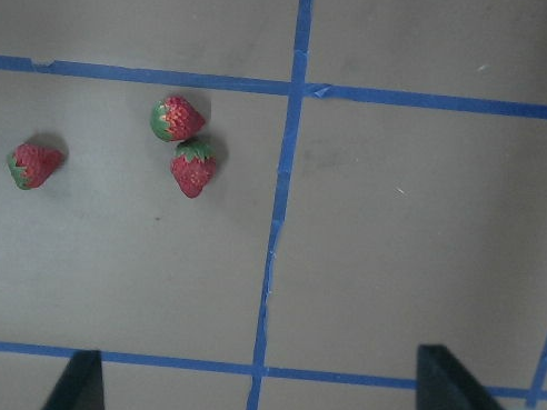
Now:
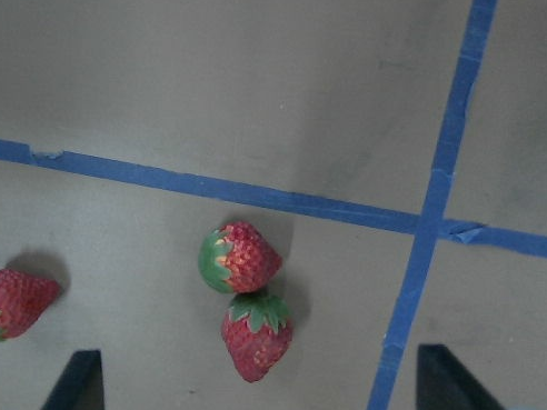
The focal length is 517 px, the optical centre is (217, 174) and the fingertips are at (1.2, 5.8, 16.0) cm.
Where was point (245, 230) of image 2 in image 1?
[177, 99]
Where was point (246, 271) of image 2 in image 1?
[179, 123]
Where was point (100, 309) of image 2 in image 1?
[91, 167]
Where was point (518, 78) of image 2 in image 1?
out of view
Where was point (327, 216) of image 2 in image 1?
[231, 88]
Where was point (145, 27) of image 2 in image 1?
out of view
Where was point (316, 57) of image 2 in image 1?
out of view
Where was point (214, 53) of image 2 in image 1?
out of view
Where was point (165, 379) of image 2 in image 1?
[138, 210]
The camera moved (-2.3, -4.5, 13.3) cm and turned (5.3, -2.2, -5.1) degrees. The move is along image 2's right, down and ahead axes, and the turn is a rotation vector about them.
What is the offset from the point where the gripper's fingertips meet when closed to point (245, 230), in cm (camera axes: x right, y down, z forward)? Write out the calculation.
Same point in image 1: (177, 99)
Lens distortion: small
With the camera's turn undone = (177, 99) rotated by (-5.3, 2.2, 5.1) degrees = (202, 145)
Parallax in y = 145 - 230 = -85 px
Pixels from centre = 145 - 174 = -29 px
Depth = (focal length * move down - pixels from centre * move ahead) / parallax = (517 * (-4.5) - (-29) * 13.3) / (-85) = (-2326.5 - (-385.7)) / (-85) = -1940.8 / (-85) = 22.8 cm
Right of the camera = (x - centre x) * depth / focal length = (245 - 217) * 22.8 / 517 = 1.2 cm
Down from the camera = (y - centre y) * depth / focal length = (230 - 174) * 22.8 / 517 = 2.5 cm
Offset = (right, down, depth) - fingertips = (1.2, 2.5, 22.8) - (1.2, 5.8, 16.0) = (0.0, -3.3, 6.8) cm
Would closing now pinch that exact spot? no
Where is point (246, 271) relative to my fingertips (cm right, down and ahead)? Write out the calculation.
Same point in image 1: (179, 123)
Lens distortion: small
With the camera's turn undone = (179, 123) rotated by (-5.3, 2.2, 5.1) degrees = (202, 169)
Parallax in y = 169 - 271 = -102 px
Pixels from centre = 169 - 174 = -5 px
Depth = (focal length * move down - pixels from centre * move ahead) / parallax = (517 * (-4.5) - (-5) * 13.3) / (-102) = (-2326.5 - (-66.5)) / (-102) = -2260 / (-102) = 22.2 cm
Right of the camera = (x - centre x) * depth / focal length = (246 - 217) * 22.2 / 517 = 1.2 cm
Down from the camera = (y - centre y) * depth / focal length = (271 - 174) * 22.2 / 517 = 4.2 cm
Offset = (right, down, depth) - fingertips = (1.2, 4.2, 22.2) - (1.2, 5.8, 16.0) = (0.0, -1.6, 6.2) cm
Would closing now pinch that exact spot? no
